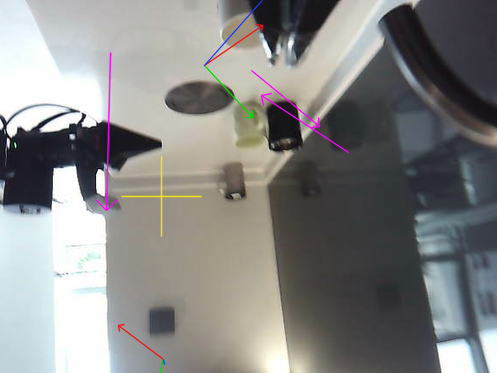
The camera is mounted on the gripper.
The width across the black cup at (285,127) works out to 0.084 m.
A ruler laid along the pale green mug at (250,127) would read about 0.114 m.
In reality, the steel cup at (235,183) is 0.079 m wide.
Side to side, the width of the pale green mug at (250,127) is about 0.078 m.
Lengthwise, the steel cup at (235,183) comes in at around 0.135 m.
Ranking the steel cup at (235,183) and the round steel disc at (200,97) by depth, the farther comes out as the steel cup.
